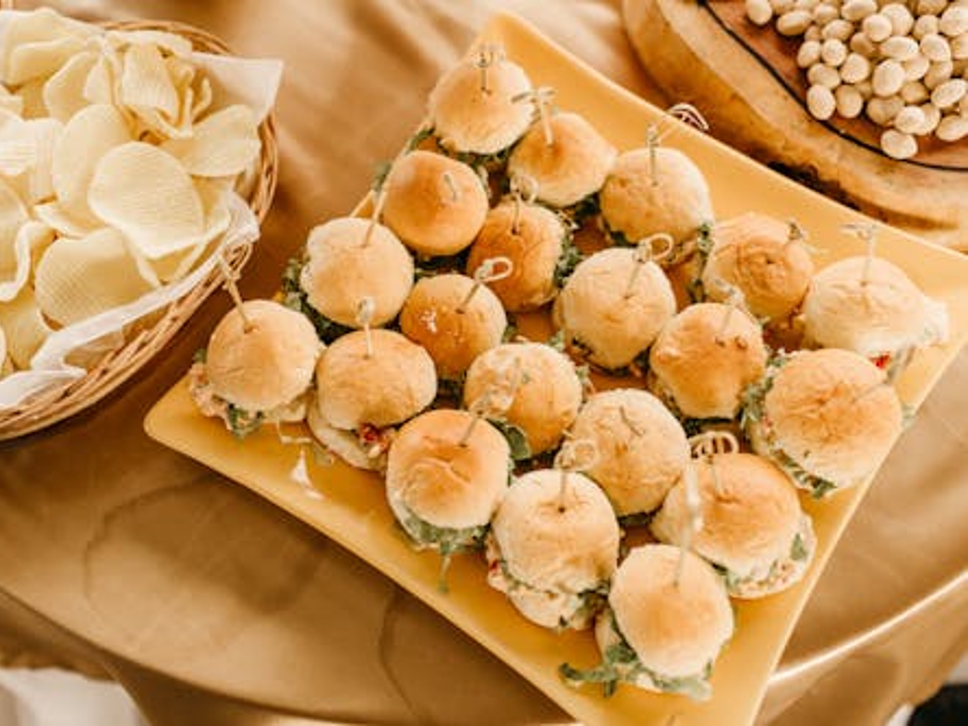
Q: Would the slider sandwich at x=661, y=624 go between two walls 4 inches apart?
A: Yes.
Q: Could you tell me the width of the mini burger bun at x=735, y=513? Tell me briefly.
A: That'd be about 2.1 inches.
